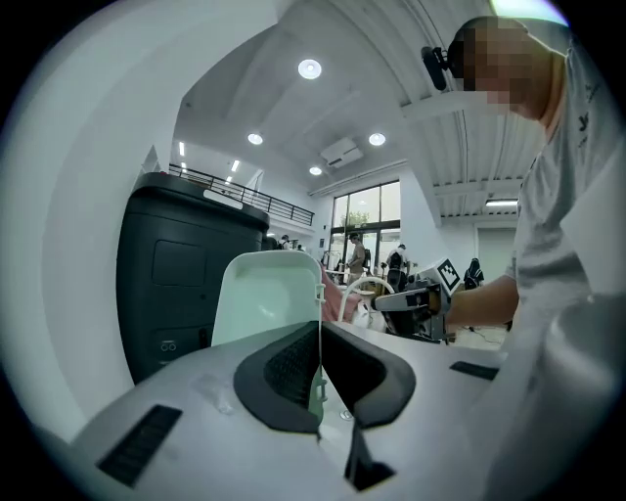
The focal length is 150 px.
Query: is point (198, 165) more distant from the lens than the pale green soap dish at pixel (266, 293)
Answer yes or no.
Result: yes
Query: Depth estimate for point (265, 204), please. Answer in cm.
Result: Maybe 621.0 cm.
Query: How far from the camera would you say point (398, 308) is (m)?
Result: Depth: 0.225 m.
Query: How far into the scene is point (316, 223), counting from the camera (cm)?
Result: Maybe 780.2 cm.
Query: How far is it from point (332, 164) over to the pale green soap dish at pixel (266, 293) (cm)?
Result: That's roughly 662.4 cm.
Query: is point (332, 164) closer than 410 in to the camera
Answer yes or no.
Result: yes
